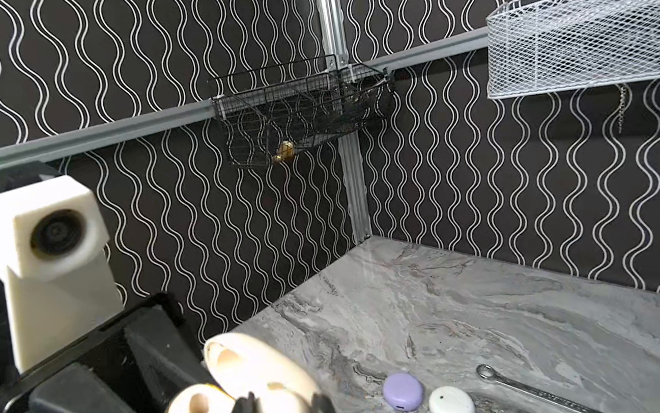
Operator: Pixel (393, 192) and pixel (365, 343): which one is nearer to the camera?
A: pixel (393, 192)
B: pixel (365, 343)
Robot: B: pixel (365, 343)
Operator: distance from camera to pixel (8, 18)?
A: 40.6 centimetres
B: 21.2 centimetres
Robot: A: 40.6 centimetres
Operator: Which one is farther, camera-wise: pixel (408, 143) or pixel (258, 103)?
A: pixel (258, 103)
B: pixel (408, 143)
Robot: B: pixel (408, 143)
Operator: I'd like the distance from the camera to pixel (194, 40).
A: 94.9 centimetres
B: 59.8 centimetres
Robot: B: 59.8 centimetres
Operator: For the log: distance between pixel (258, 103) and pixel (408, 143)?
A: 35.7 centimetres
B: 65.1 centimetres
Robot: A: 35.7 centimetres
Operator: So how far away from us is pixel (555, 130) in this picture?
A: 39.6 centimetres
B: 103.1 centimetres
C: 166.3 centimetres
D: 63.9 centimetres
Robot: D: 63.9 centimetres
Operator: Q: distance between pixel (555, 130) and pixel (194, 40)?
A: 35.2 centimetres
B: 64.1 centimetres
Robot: B: 64.1 centimetres
